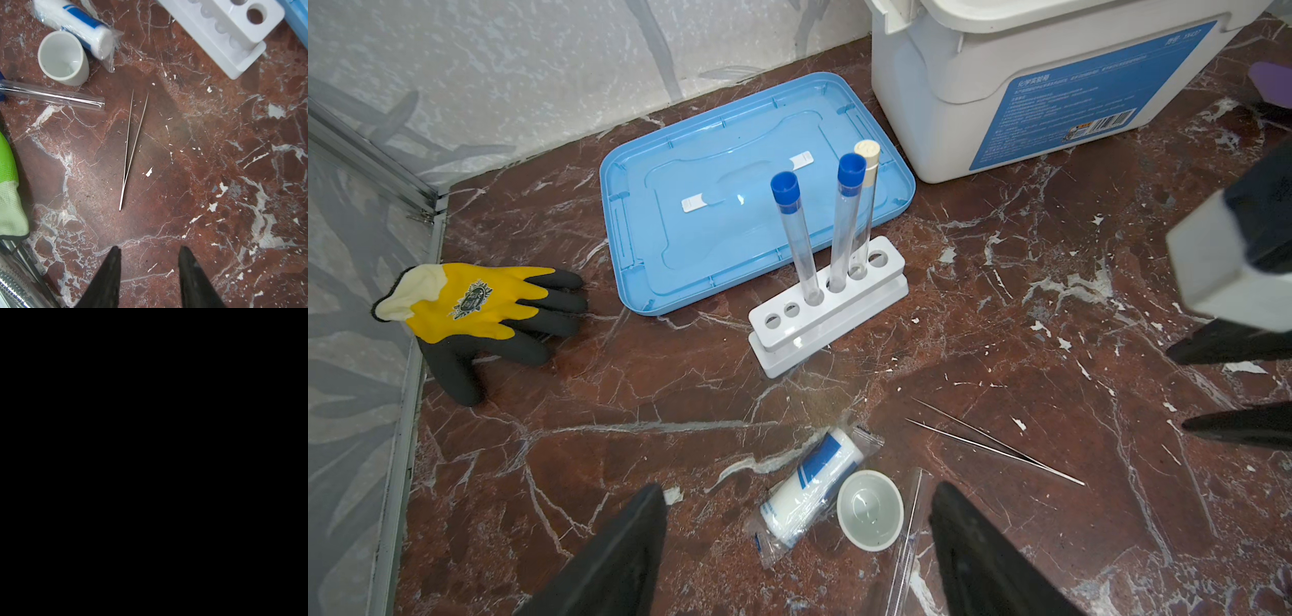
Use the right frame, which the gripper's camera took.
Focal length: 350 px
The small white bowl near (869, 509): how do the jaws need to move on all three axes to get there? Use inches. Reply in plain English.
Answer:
Travel 2.1 inches right, 5.5 inches down and 3.8 inches forward.
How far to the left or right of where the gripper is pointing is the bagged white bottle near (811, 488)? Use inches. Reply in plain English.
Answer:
Around 0.5 inches right.
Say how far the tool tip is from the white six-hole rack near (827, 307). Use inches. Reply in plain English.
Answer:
About 8.1 inches.
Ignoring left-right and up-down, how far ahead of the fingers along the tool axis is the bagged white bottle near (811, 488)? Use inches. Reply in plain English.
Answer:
Around 4.2 inches forward.
